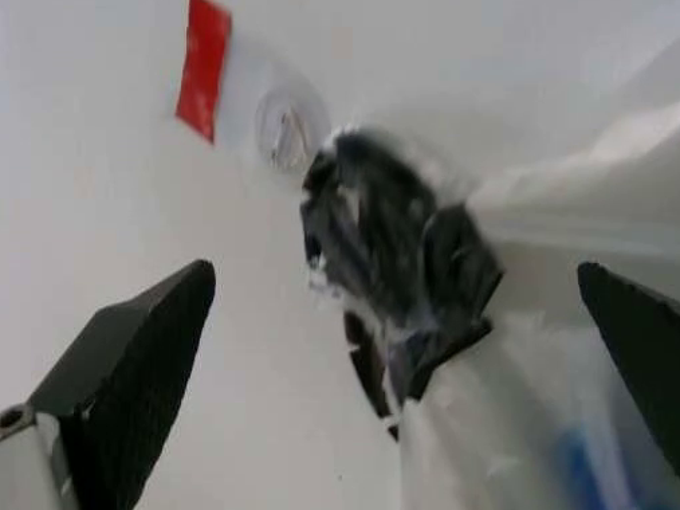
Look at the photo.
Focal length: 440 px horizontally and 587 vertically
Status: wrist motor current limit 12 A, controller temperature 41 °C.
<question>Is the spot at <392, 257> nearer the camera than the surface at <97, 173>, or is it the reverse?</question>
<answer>Between the spot at <392, 257> and the surface at <97, 173>, the one closer to the camera is the spot at <392, 257>.</answer>
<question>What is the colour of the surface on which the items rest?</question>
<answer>White</answer>
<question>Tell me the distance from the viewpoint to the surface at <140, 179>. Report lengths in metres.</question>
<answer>The surface at <140, 179> lies at roughly 0.253 metres from the camera.</answer>
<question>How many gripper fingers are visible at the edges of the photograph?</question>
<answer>Two</answer>
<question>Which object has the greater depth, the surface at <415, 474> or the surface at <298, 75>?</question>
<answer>Of the surface at <415, 474> and the surface at <298, 75>, the one sitting further away is the surface at <415, 474>.</answer>
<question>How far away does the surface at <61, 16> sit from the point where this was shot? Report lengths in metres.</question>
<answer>The surface at <61, 16> lies at roughly 0.243 metres from the camera.</answer>
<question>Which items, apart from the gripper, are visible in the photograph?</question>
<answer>A crumpled dark shiny item, a small red piece, a round clear item and some pale translucent plastic are visible.</answer>
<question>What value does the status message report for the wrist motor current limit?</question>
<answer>The reported wrist motor current limit is 12 A.</answer>
